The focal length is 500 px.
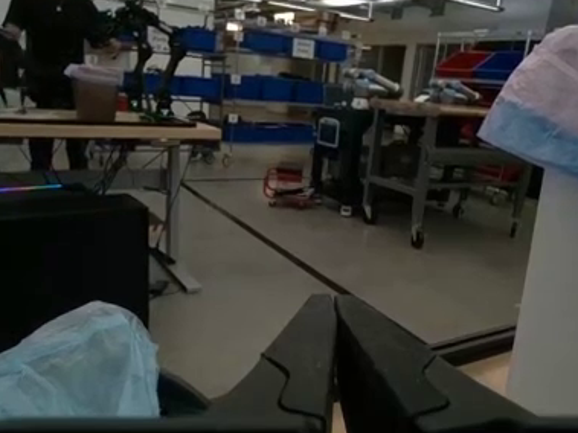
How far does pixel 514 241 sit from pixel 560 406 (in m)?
3.89

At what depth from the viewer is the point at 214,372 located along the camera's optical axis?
1877mm

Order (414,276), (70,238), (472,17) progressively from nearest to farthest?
(70,238), (414,276), (472,17)

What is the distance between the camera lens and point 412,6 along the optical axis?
528.4cm

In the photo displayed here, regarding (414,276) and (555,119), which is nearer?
(555,119)

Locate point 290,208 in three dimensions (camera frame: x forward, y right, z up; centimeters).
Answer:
(426.2, 1.4, 6.9)

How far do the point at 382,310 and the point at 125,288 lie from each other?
128.7 cm

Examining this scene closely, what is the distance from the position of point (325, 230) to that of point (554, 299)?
3448mm

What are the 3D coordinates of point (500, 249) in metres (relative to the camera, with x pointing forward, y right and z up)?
(3.626, 1.569, -0.244)

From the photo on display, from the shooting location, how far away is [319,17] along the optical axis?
5.25m

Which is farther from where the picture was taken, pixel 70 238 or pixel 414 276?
pixel 414 276

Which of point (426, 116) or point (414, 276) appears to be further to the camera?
point (426, 116)

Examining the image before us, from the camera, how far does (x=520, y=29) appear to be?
5.09 meters

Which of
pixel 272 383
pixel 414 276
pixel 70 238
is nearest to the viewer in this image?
pixel 272 383

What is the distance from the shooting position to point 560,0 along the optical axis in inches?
194.15

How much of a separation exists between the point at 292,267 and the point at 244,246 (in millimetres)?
447

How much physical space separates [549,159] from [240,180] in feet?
16.05

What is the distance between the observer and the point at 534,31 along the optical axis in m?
5.03

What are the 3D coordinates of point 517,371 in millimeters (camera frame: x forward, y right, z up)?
(302, 143, -97)

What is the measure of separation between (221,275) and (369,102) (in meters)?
1.66

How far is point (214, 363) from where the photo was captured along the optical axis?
1.94 meters

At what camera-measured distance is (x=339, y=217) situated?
4107 mm

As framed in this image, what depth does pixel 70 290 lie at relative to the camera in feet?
5.93
